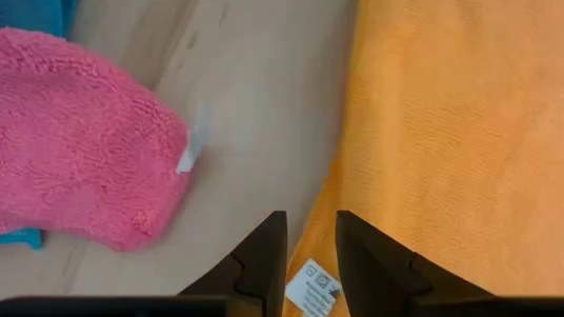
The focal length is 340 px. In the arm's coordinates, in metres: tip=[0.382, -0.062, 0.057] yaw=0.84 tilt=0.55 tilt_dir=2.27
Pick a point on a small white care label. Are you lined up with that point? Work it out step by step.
Small white care label: pixel (313, 288)
Where the gripper would land: (298, 226)
Error right in the image ~ 0.006 m
Error up in the image ~ -0.028 m
Image right, in the arm's axes = (cos(yaw), sin(yaw)) = (cos(0.84), sin(0.84)) = (0.667, 0.745)
Image up, in the arm's axes = (-sin(yaw), cos(yaw)) = (-0.745, 0.667)
Move = error right * image right + error up * image up = 0.006 * (0.667, 0.745) + (-0.028) * (-0.745, 0.667) = (0.025, -0.014) m
Target = tip + move = (0.382, -0.062) + (0.025, -0.014) = (0.407, -0.076) m
Length of the move = sqrt(0.025**2 + (-0.014)**2) = 0.029 m
Lined up (within 0.02 m)? 0.029 >= 0.02, so no
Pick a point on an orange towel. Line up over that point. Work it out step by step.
Orange towel: pixel (477, 167)
Where the gripper would land: (298, 226)
Error right in the image ~ 0.095 m
Error up in the image ~ 0.030 m
Image right, in the arm's axes = (cos(yaw), sin(yaw)) = (cos(0.84), sin(0.84)) = (0.667, 0.745)
Image up, in the arm's axes = (-sin(yaw), cos(yaw)) = (-0.745, 0.667)
Move = error right * image right + error up * image up = 0.095 * (0.667, 0.745) + 0.030 * (-0.745, 0.667) = (0.041, 0.091) m
Target = tip + move = (0.382, -0.062) + (0.041, 0.091) = (0.423, 0.029) m
Length of the move = sqrt(0.041**2 + 0.091**2) = 0.100 m
Lined up before moving (within 0.02 m)? 0.100 >= 0.02, so no
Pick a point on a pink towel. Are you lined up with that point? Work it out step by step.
Pink towel: pixel (67, 138)
Where the gripper would land: (298, 226)
Error right in the image ~ -0.100 m
Error up in the image ~ 0.037 m
Image right, in the arm's axes = (cos(yaw), sin(yaw)) = (cos(0.84), sin(0.84)) = (0.667, 0.745)
Image up, in the arm's axes = (-sin(yaw), cos(yaw)) = (-0.745, 0.667)
Move = error right * image right + error up * image up = -0.100 * (0.667, 0.745) + 0.037 * (-0.745, 0.667) = (-0.094, -0.050) m
Target = tip + move = (0.382, -0.062) + (-0.094, -0.050) = (0.288, -0.112) m
Length of the move = sqrt((-0.094)**2 + (-0.050)**2) = 0.106 m
Lined up (within 0.02 m)? 0.106 >= 0.02, so no
